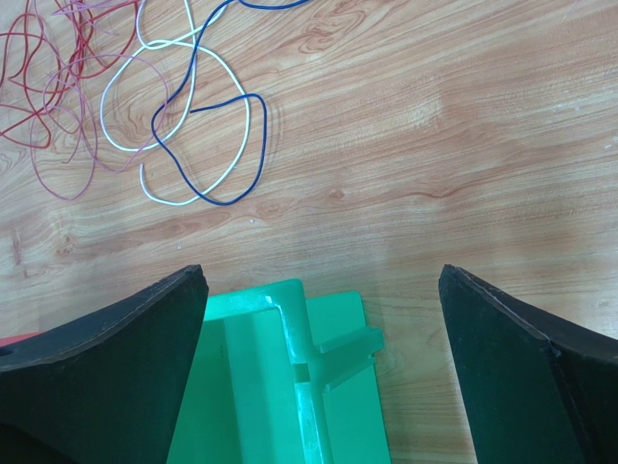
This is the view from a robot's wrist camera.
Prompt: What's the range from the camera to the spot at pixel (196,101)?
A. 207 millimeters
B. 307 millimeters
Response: B

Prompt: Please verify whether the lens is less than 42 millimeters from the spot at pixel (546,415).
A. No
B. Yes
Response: A

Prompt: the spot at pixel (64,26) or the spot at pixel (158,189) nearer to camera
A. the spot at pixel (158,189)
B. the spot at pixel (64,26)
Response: A

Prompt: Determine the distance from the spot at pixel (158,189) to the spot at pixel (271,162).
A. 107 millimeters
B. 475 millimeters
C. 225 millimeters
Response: A

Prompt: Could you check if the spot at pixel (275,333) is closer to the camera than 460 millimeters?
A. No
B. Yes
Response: B

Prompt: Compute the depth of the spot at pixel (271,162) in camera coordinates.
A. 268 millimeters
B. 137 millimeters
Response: A

